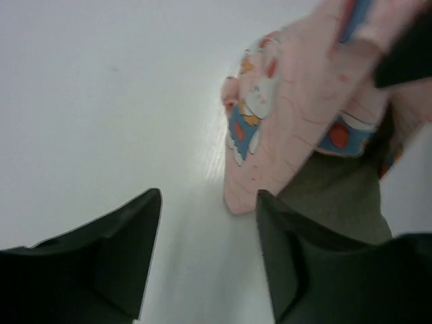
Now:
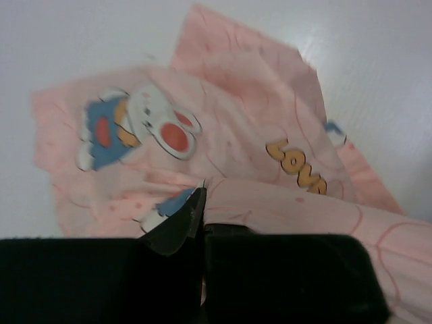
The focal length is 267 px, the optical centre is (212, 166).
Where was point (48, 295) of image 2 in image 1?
on the gripper
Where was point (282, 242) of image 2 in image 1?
on the gripper
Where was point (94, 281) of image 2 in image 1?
on the gripper
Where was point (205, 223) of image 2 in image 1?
on the gripper
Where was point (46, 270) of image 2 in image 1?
on the gripper
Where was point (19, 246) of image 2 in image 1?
on the gripper
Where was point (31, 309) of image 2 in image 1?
on the gripper
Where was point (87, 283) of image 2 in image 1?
on the gripper
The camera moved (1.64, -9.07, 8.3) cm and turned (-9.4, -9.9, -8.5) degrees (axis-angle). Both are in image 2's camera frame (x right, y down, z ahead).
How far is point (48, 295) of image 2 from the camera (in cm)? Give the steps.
Same point in image 1: it moves with the camera, so can't triangulate
Depth by eye ~ 3.1 cm
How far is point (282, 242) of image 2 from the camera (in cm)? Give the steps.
Same point in image 1: it moves with the camera, so can't triangulate
Depth by eye ~ 3.5 cm
